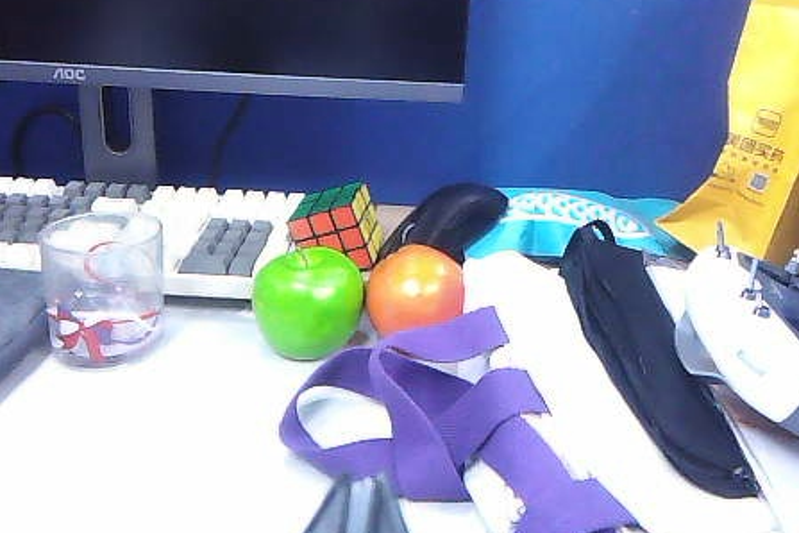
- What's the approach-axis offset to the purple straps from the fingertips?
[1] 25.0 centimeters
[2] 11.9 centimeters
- [1] 25.0 centimeters
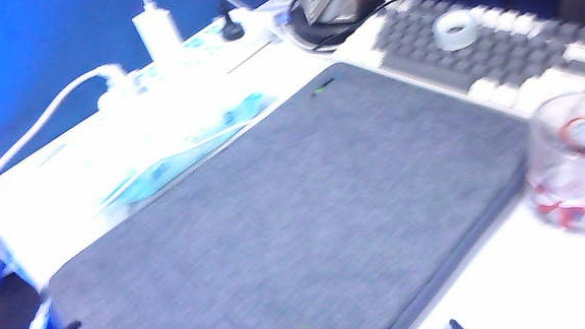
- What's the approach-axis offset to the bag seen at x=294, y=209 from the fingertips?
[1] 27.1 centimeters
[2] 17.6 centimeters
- [1] 27.1 centimeters
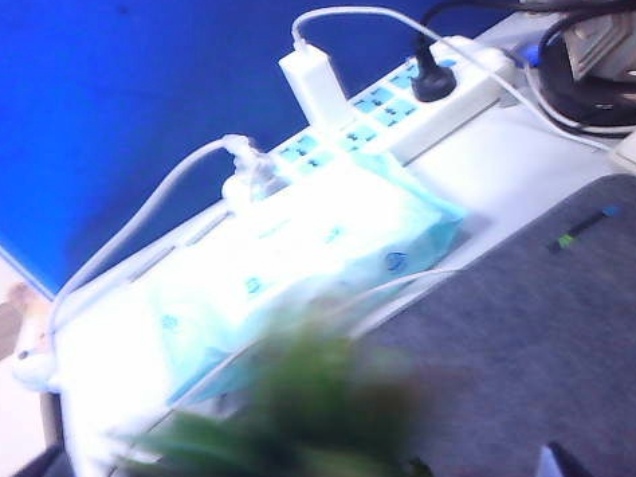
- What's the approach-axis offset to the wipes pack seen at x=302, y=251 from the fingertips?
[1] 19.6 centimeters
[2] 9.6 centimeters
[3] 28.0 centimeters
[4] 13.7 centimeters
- [3] 28.0 centimeters
